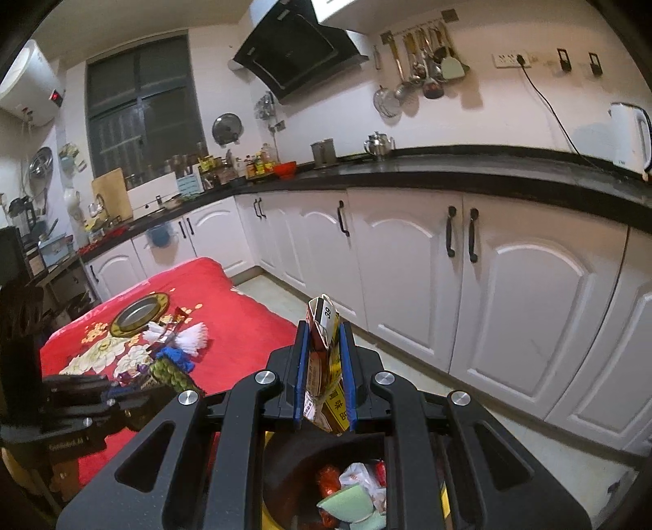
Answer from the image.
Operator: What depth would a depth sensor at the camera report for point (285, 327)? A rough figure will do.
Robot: Approximately 41 cm
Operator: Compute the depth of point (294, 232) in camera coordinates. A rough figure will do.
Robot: Approximately 119 cm
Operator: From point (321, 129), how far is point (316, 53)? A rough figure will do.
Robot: Approximately 55 cm
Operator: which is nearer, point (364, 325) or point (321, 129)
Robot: Point (364, 325)
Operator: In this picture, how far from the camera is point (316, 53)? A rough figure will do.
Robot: Approximately 102 cm
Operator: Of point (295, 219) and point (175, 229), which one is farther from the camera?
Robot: Point (175, 229)
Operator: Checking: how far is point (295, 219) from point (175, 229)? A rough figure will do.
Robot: Approximately 97 cm
